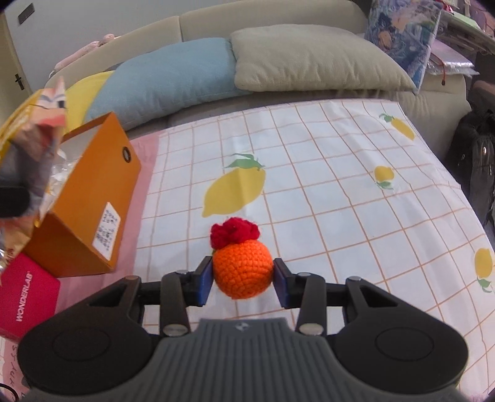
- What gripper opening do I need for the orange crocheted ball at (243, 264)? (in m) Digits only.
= 0.033
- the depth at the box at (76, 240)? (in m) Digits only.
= 0.190
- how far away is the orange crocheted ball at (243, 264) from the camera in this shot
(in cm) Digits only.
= 12.3
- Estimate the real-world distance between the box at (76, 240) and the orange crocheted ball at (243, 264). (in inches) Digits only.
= 7.2
